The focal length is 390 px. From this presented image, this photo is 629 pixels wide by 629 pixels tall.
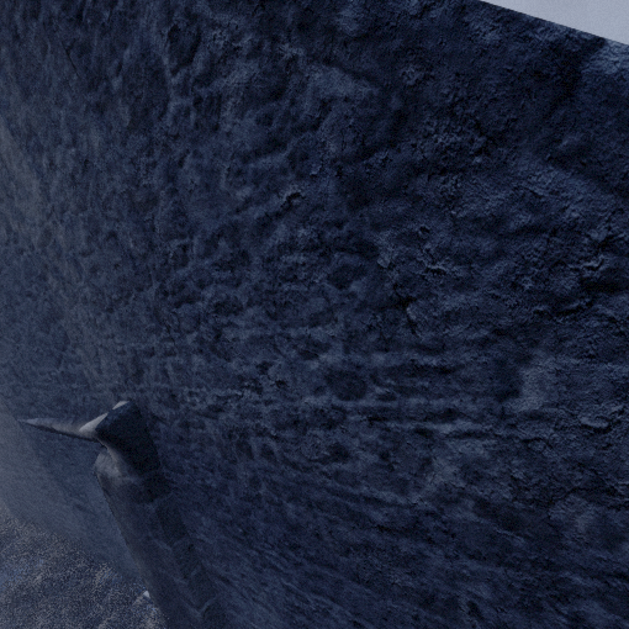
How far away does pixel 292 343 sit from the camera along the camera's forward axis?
2.16m

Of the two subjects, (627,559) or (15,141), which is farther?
(15,141)

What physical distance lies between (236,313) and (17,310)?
4098 millimetres

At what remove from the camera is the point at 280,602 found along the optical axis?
10.8ft

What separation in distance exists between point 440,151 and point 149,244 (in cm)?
201

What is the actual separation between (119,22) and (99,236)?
1.48 m

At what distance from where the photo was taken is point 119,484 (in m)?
4.01

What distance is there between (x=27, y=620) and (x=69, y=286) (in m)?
5.24

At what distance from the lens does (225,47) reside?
71.2 inches

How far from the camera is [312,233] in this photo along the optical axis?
1854mm

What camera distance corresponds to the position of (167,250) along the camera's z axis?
2.57 meters

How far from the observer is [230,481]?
10.3 feet

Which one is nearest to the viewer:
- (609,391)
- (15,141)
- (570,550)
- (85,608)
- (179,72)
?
(609,391)

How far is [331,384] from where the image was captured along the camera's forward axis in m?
2.09

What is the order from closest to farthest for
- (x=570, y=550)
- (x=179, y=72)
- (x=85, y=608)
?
1. (x=570, y=550)
2. (x=179, y=72)
3. (x=85, y=608)

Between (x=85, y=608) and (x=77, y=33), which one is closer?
(x=77, y=33)

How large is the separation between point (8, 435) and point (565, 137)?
28.7 ft

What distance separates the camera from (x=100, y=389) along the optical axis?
4.17 m

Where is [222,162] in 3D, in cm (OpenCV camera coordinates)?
(-48, -78, 204)

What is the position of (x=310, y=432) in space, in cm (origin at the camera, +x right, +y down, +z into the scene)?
(-3, 71, 233)

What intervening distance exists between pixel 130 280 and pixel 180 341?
66cm

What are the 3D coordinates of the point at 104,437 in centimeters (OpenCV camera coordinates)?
(-195, 114, 345)

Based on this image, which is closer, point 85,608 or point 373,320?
point 373,320
